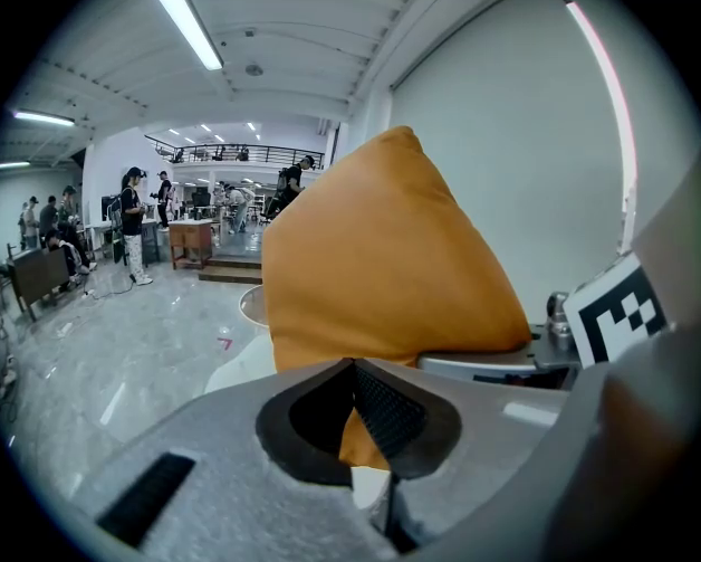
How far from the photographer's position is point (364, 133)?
4.726ft

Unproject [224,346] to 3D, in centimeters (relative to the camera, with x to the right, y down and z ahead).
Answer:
(-99.7, 52.8, 111.8)

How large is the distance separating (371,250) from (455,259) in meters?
0.072

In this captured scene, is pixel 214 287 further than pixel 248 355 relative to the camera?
Yes

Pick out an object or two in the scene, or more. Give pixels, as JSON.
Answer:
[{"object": "orange pillow", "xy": [386, 250]}]

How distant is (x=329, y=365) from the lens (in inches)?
3.74

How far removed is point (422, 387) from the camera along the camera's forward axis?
6.8cm

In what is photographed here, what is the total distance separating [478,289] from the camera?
0.115 m

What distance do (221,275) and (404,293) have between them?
8.589ft

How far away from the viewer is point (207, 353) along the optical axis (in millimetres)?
1003

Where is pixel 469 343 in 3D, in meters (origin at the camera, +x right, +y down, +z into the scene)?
(0.098, 0.052, 0.118)

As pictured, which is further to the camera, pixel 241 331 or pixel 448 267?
pixel 241 331

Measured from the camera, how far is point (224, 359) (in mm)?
1019

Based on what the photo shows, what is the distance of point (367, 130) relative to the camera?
1.390 m

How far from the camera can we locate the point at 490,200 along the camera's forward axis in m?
0.513

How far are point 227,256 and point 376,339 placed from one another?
10.012ft

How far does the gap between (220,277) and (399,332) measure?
262.0 centimetres

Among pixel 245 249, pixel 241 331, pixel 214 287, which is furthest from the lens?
pixel 245 249
